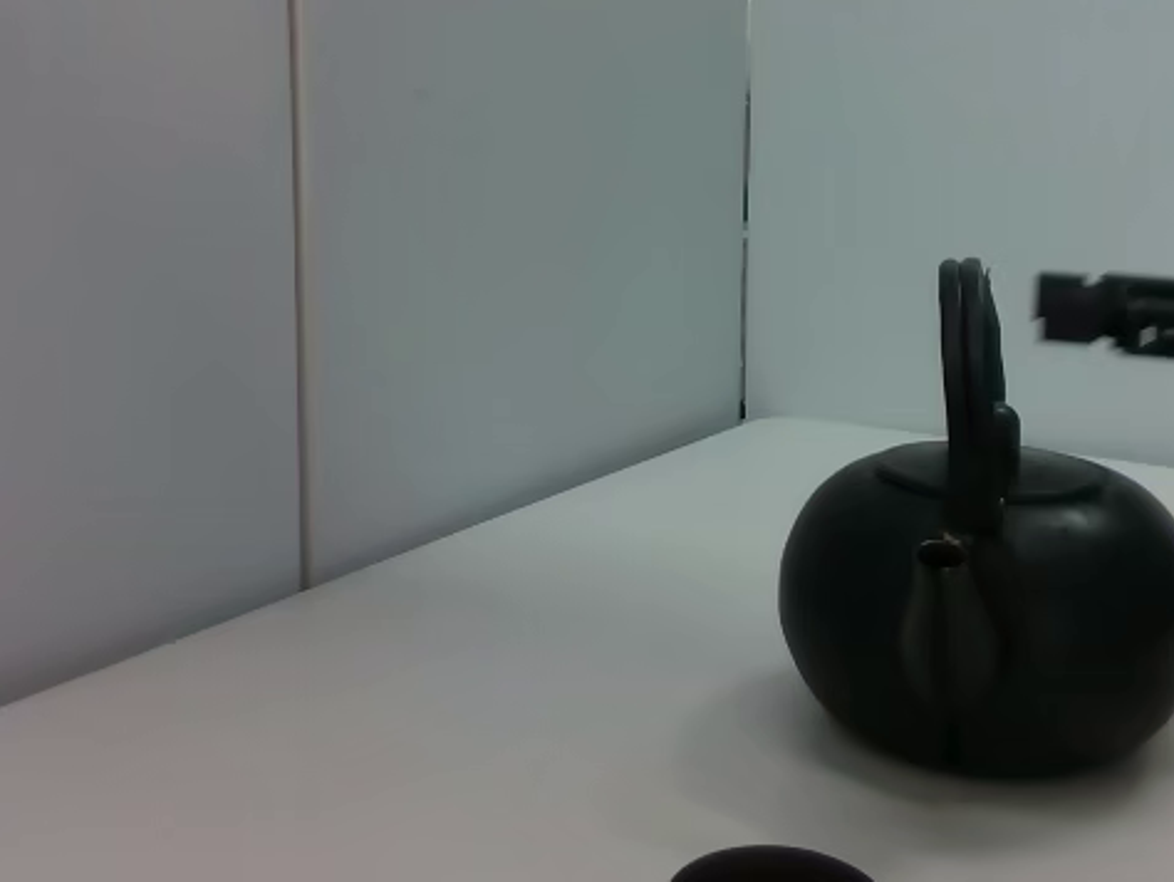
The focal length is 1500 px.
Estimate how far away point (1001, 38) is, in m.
0.875
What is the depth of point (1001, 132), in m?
0.883
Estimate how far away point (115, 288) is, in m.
0.550
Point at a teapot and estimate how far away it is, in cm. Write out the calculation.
Position in the image: (994, 598)
Endpoints: (806, 685), (1095, 464)
Apparent span = sqrt((1095 - 806)^2 + (685 - 464)^2) = 364 px
Physical span: about 11.5 cm
Depth = focal length * physical span / apparent span = 1500 * 11.5 / 364 = 47.4 cm
